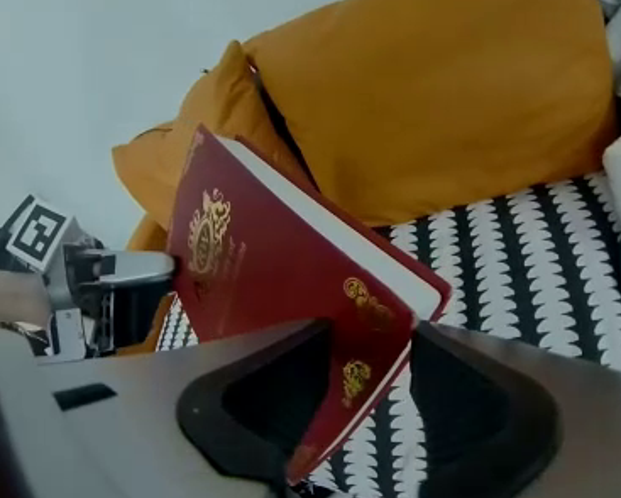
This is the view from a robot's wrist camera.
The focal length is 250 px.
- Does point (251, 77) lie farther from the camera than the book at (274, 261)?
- yes
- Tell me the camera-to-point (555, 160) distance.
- I'd estimate 9.4 inches.
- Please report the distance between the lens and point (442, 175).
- Depth: 12.7 inches.
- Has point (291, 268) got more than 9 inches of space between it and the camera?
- no
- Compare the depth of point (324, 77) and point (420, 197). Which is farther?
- Point (420, 197) is the farther one.
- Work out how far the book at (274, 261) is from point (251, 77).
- ~13.6 inches
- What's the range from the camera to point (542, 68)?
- Looks like 6.8 inches.
